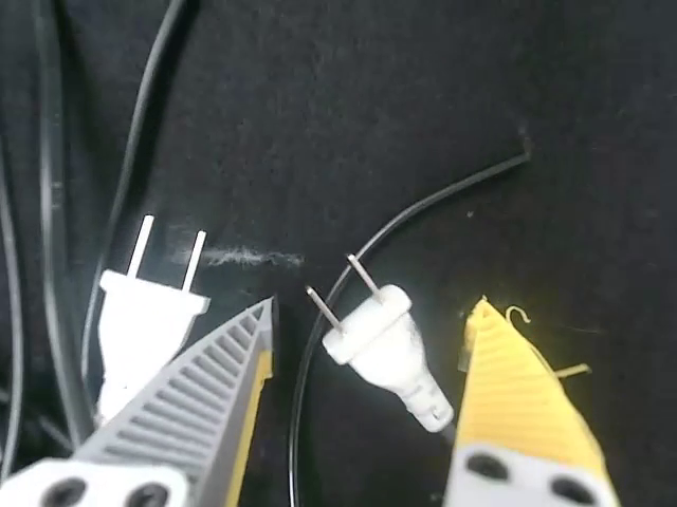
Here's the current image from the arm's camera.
Q1. Are the camera and the white two-prong plug @ <377, 344> separated by more than 30 cm? Answer yes or no.
A1. no

Q2. Does the point at <396, 428> lie beyond 20 cm of the camera? Answer yes or no.
A2. no

Q3. Estimate the camera's range to the point at <323, 307>. Use centimetres. Just the number.
A3. 12.4

Q4. From this vantage point, how far off is the point at <607, 49> (centimetres)? Just the number.
A4. 13.4

Q5. I want to know how far the point at <124, 94> is from the camera. Use centimetres. Just the number.
A5. 12.2

